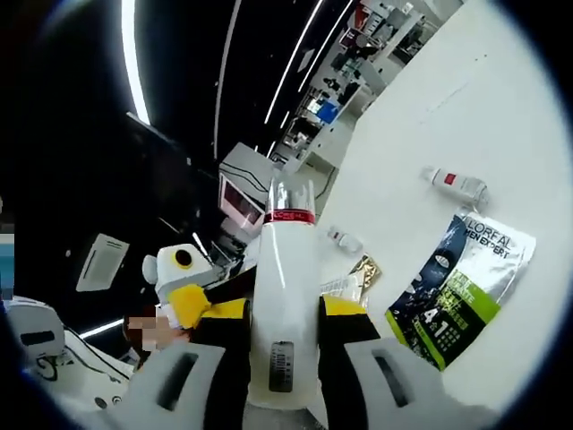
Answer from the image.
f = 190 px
Quick one: how much further out is pixel (313, 159) than pixel (277, 333)? Use m.
3.70 metres

Quick one: how much further out is pixel (283, 141) than pixel (398, 301)? Use m.
5.49 metres

Quick one: how much further out is pixel (304, 171) than pixel (322, 119)? Use m.
1.30 metres

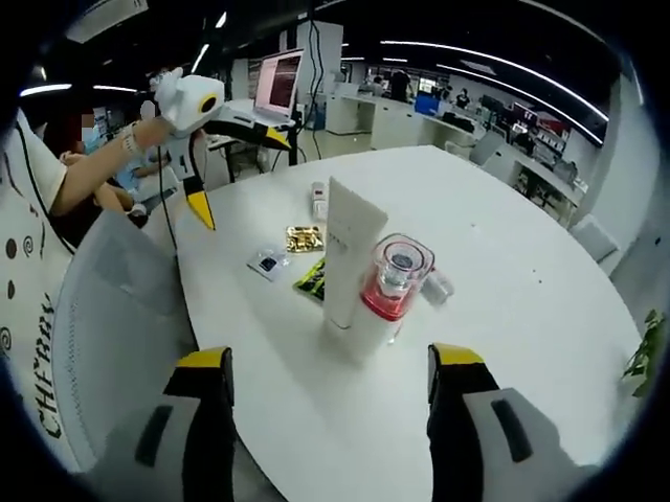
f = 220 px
Quick one: how much further out is pixel (373, 72) than pixel (357, 142)? Use m.
0.80 metres

Quick one: how much further out is pixel (254, 246) than pixel (276, 303)? Use m.
0.08 metres

Quick one: how much further out is pixel (309, 132) than pixel (425, 130)? Use m.
1.29 metres

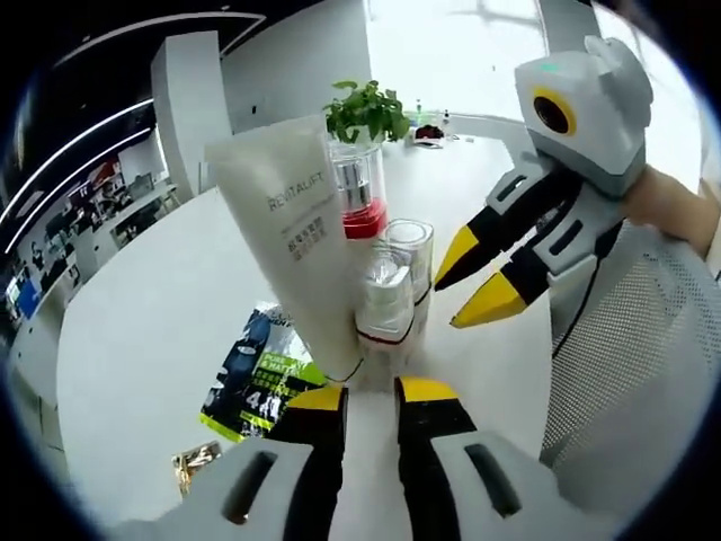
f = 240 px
Quick one: how much further out is pixel (496, 143) than pixel (178, 363)? Use m.
0.97 metres

Quick one: how much further out is pixel (225, 427) than pixel (251, 245)? Use m.
0.07 metres

Quick one: how much further out is pixel (514, 130) than pixel (531, 157)? Use m.
1.52 metres

